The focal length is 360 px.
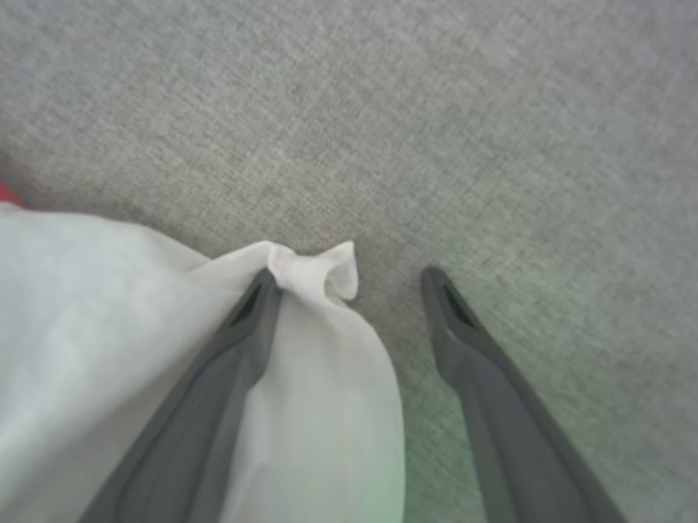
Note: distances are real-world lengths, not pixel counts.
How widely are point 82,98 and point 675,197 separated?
153 millimetres

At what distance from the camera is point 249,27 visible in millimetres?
79

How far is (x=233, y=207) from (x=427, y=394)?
0.231 ft

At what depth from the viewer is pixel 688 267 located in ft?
0.319

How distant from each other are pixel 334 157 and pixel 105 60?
0.187 ft

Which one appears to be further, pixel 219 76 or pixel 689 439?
pixel 689 439

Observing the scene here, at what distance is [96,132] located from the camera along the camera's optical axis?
0.263 ft

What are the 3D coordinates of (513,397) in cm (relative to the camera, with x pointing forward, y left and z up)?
(6.6, -3.1, -2.5)

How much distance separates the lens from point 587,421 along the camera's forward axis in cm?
10.1

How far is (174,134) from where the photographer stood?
8.2 centimetres

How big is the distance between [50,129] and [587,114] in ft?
0.433

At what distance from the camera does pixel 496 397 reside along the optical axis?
6.7 cm

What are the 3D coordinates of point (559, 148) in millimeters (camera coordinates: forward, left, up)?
(89, -54, 29)

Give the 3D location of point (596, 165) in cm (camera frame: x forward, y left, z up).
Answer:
(9.1, -6.4, 2.5)

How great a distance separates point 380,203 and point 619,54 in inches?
2.88

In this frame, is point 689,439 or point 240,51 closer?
point 240,51

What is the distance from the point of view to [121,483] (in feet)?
0.175

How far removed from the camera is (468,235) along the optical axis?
3.54 inches

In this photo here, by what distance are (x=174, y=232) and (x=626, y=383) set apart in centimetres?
13.1

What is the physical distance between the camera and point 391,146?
8.5 centimetres
